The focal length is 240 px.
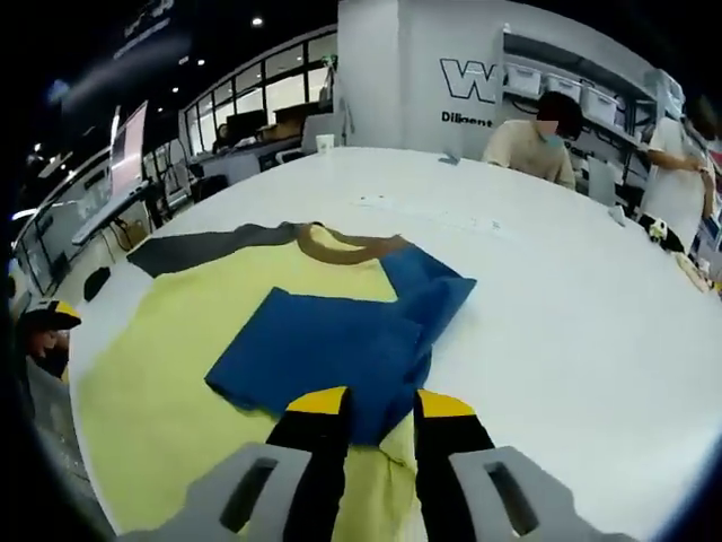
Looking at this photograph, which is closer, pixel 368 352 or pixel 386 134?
pixel 368 352

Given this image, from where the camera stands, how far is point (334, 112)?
194.1cm

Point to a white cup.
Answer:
(325, 142)

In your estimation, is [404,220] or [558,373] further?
[404,220]

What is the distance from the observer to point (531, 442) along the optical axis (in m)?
0.10

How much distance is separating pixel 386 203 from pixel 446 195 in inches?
4.97

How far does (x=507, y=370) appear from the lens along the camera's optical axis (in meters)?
0.15

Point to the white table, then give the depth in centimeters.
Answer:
[564,294], 20.6 centimeters

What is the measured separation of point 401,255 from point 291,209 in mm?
245

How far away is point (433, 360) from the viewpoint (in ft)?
0.53

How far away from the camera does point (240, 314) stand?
0.20 meters

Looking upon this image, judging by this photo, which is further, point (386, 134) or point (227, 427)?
point (386, 134)

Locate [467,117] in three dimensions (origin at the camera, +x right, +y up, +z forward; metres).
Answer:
(0.959, 1.669, 1.866)

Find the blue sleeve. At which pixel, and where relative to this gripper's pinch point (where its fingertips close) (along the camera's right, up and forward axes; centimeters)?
(339, 350), offset (-3.5, 0.8, 3.4)

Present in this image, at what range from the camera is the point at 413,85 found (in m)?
1.84

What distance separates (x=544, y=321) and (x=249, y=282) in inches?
11.69

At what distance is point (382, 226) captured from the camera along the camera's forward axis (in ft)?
1.06

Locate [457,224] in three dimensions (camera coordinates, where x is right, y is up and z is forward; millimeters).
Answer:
(123, 85, 327)

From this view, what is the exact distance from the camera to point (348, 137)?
88.25 inches

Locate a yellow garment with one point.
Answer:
(169, 373)

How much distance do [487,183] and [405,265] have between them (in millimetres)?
439
